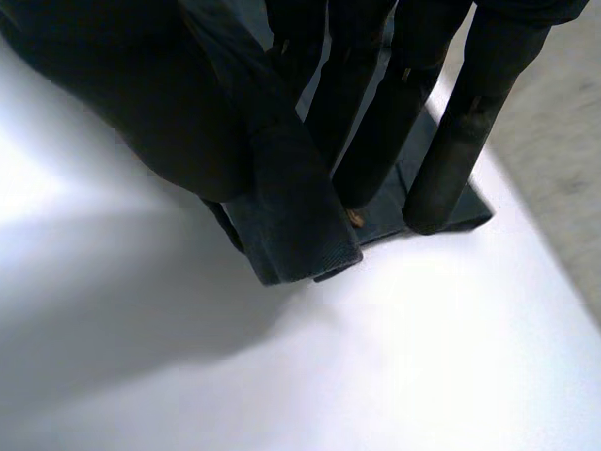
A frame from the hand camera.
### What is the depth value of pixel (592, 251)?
About 551 millimeters.

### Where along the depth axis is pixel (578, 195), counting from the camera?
About 555 millimeters.

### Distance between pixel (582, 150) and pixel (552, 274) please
About 180 millimeters.

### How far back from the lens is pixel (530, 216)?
About 599 millimeters.

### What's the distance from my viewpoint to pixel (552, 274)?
About 554 millimeters.

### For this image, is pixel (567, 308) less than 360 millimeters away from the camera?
No.

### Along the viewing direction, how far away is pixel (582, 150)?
About 545 millimeters.

